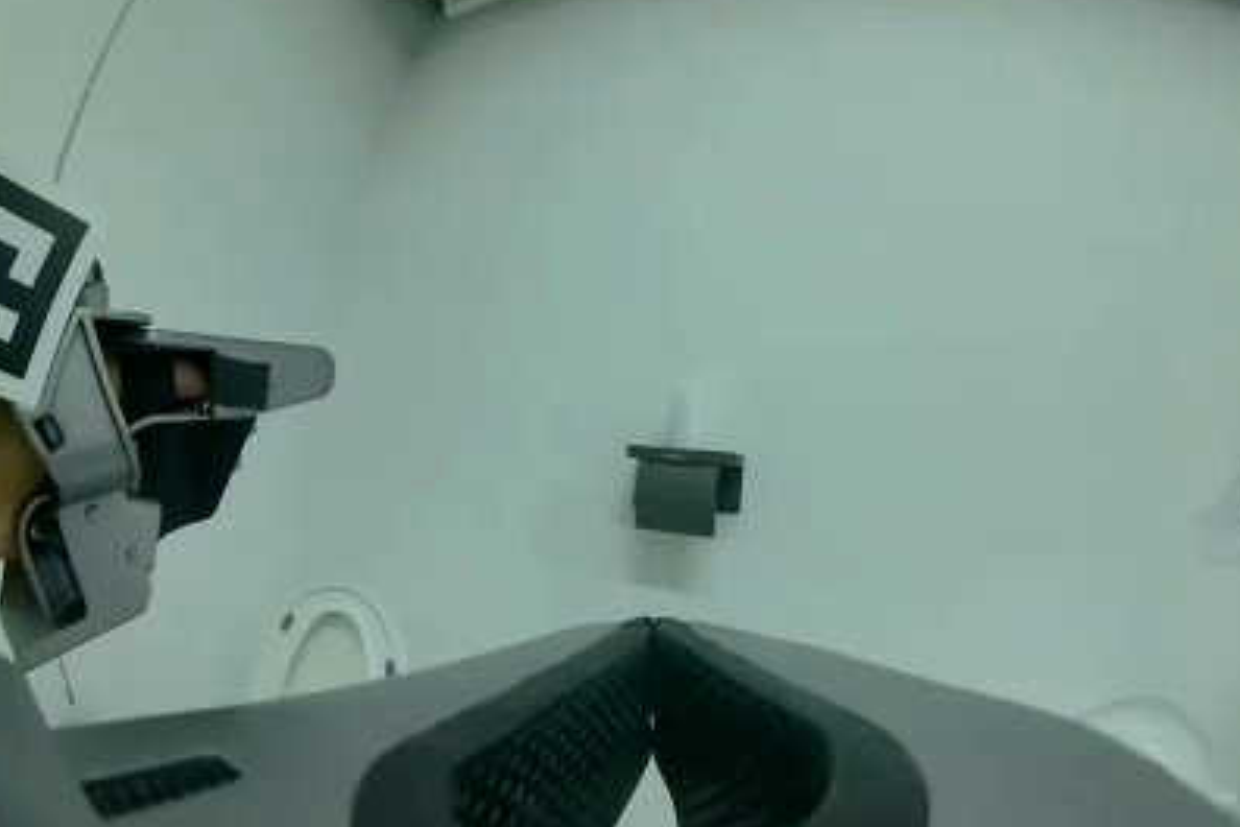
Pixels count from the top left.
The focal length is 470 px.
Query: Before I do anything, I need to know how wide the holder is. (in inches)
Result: approx. 7.1 inches
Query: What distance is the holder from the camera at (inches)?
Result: approx. 28.5 inches
